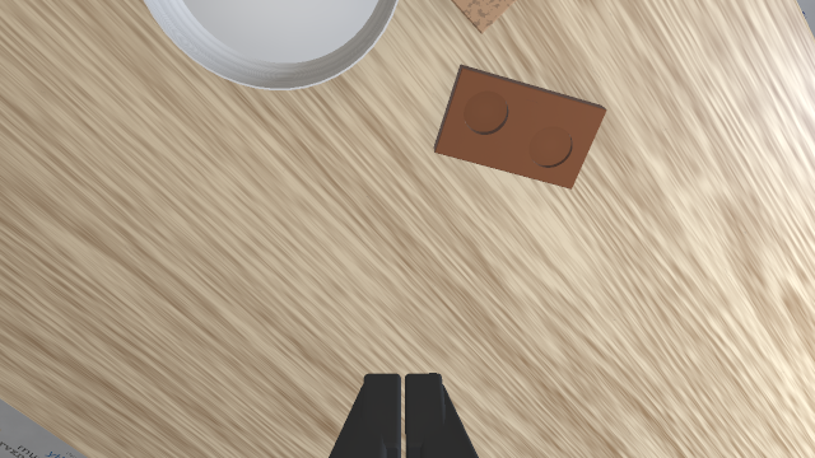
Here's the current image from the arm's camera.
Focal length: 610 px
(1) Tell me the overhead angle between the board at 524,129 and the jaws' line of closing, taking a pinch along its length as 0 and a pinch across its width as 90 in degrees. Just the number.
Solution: 16
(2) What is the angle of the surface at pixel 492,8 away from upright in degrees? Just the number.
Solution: 90
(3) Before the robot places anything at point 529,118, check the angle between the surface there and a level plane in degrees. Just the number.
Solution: 0
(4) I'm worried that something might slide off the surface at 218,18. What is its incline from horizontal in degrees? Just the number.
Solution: 0
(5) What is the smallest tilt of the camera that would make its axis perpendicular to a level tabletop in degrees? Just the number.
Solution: 27
